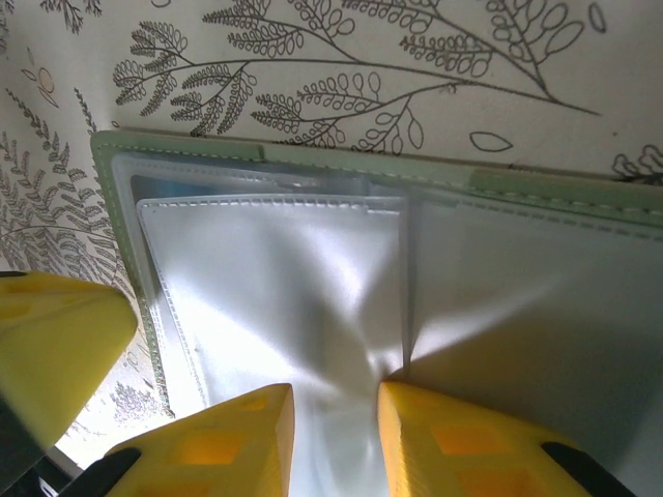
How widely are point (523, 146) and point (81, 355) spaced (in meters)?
0.12

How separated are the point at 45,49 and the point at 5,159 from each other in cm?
6.6

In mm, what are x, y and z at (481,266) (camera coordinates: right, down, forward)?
(25, 3, 69)

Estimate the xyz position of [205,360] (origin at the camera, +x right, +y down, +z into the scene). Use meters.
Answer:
(-0.040, 0.035, 0.126)

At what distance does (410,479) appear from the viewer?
64 millimetres

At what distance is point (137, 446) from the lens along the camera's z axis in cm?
6.4

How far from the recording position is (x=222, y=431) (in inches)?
2.77

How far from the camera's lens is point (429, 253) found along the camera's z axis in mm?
73

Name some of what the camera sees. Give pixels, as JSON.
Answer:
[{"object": "clear plastic sleeve", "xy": [269, 279]}]

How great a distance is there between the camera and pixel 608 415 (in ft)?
0.22

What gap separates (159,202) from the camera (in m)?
0.11

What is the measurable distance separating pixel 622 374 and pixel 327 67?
7.2cm

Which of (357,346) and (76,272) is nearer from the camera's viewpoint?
(357,346)

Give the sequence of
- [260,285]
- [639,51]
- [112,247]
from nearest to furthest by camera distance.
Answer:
[639,51] < [260,285] < [112,247]

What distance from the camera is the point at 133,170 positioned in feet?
0.35

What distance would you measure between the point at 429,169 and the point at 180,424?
63 millimetres

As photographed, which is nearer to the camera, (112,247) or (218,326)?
(218,326)

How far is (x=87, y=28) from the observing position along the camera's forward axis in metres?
0.10
